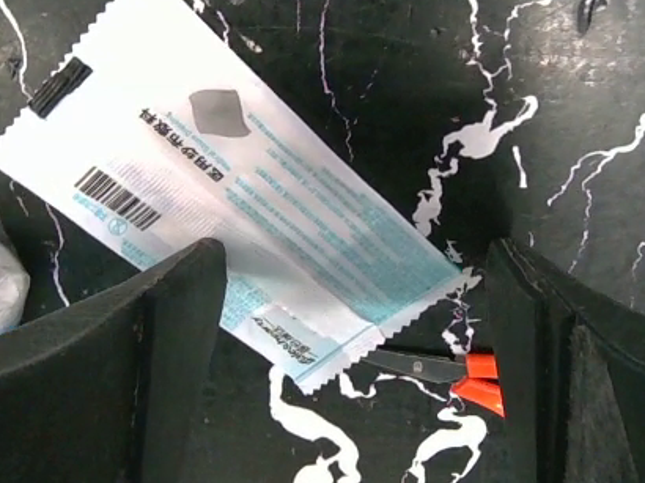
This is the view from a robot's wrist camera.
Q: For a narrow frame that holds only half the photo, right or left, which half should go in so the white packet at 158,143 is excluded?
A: right
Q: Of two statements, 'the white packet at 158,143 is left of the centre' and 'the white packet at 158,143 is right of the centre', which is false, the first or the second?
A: the second
